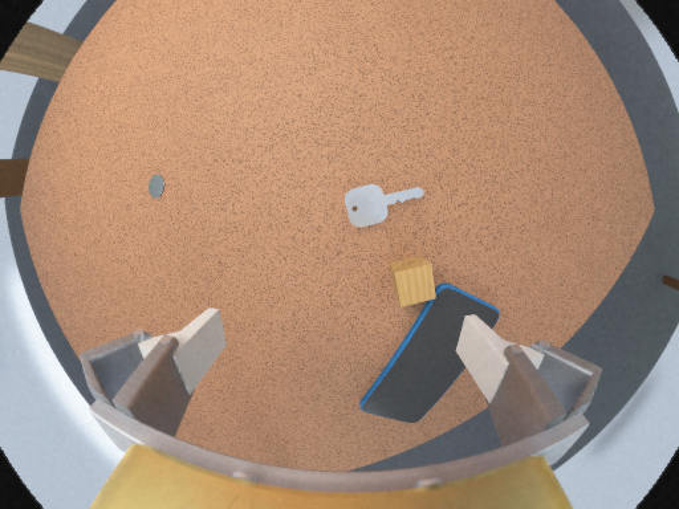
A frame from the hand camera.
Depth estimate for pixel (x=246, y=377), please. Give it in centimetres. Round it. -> 21
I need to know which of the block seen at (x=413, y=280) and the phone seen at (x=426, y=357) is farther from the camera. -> phone
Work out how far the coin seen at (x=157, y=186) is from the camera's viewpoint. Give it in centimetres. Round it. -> 17
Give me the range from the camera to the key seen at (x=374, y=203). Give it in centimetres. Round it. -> 16
